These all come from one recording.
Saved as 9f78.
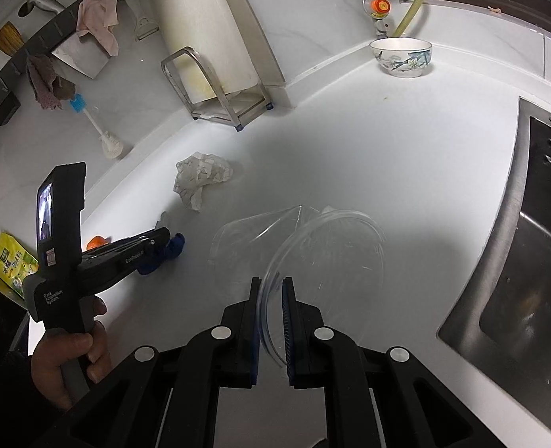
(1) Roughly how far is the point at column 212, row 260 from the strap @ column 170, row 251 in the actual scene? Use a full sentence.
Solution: From the point at column 212, row 260 to the strap @ column 170, row 251 it is 0.055 m.
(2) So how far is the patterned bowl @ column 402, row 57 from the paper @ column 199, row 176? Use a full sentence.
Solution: The vector from the patterned bowl @ column 402, row 57 to the paper @ column 199, row 176 has a length of 0.358 m.
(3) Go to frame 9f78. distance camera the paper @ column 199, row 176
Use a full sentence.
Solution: Along the camera's viewing axis, the paper @ column 199, row 176 is 0.275 m out.
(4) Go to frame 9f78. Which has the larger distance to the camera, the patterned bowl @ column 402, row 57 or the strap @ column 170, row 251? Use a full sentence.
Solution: Out of the patterned bowl @ column 402, row 57 and the strap @ column 170, row 251, the one further from the camera is the patterned bowl.
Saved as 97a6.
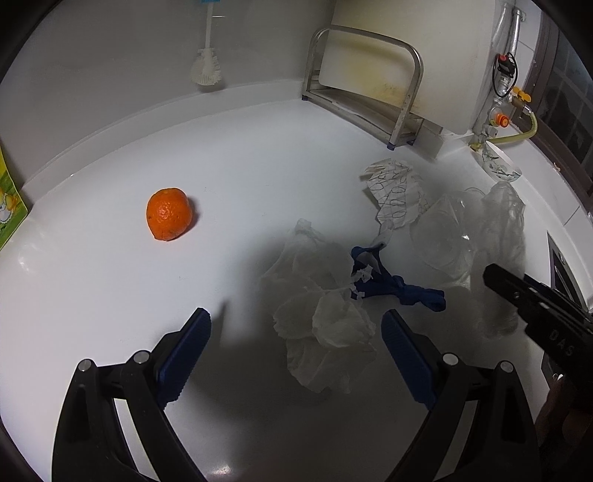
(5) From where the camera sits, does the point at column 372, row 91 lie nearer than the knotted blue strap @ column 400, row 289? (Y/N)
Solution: N
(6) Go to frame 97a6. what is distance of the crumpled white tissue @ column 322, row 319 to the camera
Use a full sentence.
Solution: The camera's distance to the crumpled white tissue @ column 322, row 319 comes out to 0.111 m.
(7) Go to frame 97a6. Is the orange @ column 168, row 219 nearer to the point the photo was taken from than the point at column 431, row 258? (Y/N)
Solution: Y
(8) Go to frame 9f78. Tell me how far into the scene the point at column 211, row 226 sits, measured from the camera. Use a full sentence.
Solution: Looking through the camera, the point at column 211, row 226 is about 0.257 m away.
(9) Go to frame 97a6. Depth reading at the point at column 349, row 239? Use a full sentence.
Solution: The estimated depth of the point at column 349, row 239 from the camera is 0.184 m.
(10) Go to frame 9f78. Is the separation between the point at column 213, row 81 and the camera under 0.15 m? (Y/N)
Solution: N
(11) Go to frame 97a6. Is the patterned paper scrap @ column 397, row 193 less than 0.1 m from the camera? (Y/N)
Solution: N
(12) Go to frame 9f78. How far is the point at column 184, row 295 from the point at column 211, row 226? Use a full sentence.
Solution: The direct distance between the point at column 184, row 295 and the point at column 211, row 226 works out to 0.080 m.
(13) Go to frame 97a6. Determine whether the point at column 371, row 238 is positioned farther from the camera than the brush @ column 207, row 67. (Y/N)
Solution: N
